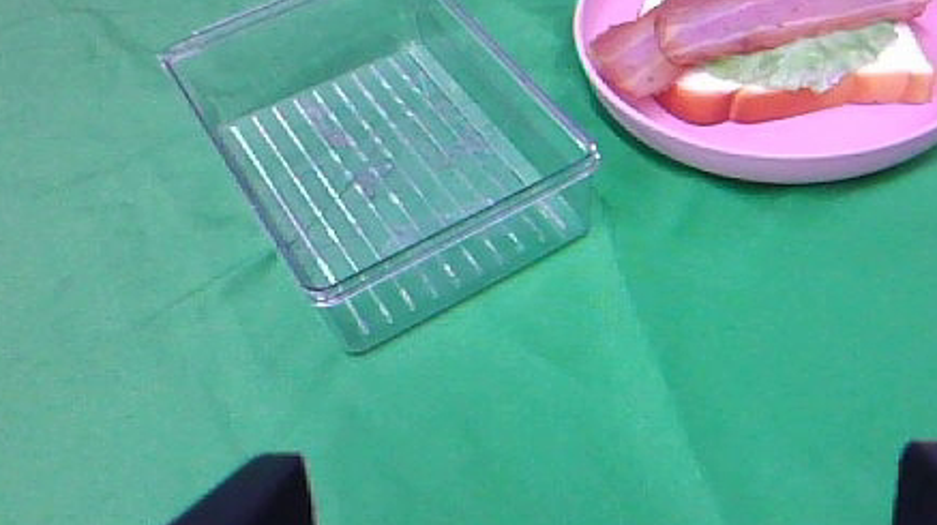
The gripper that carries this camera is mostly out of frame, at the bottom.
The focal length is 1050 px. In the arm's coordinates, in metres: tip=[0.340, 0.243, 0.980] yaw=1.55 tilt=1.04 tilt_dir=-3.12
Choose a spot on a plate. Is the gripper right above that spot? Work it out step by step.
Plate: pixel (839, 142)
Spot straight below the gripper: below the picture
Offset right in the picture ≈ 0.103 m
Offset up in the picture ≈ 0.301 m
Picture right, in the arm's axes = (cos(yaw), sin(yaw)) = (cos(1.55), sin(1.55)) = (0.021, 1.000)
Picture up, in the arm's axes = (-sin(yaw), cos(yaw)) = (-1.000, 0.021)
Move = offset right × picture right + offset up × picture up = 0.103 × (0.021, 1.000) + 0.301 × (-1.000, 0.021) = (-0.299, 0.109) m
Target = tip + move = (0.340, 0.243) + (-0.299, 0.109) = (0.041, 0.352) m
Length of the move = √((-0.299)² + 0.109²) = 0.318 m
Lined up (within 0.02 m)? 0.318 ≥ 0.02, so no
